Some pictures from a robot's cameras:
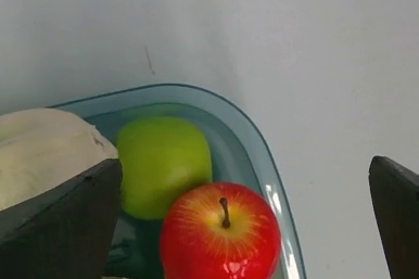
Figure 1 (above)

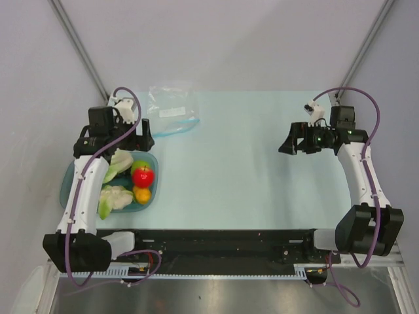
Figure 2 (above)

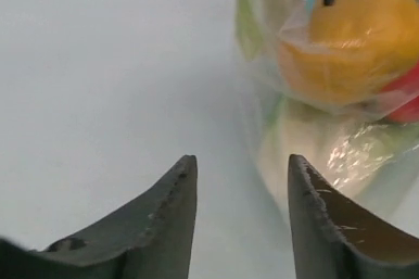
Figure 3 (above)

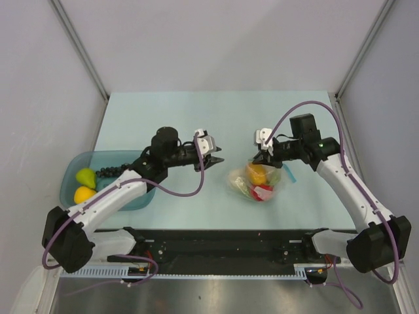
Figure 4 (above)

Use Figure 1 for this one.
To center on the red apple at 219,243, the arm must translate left.
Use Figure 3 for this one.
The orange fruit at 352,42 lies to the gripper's right.
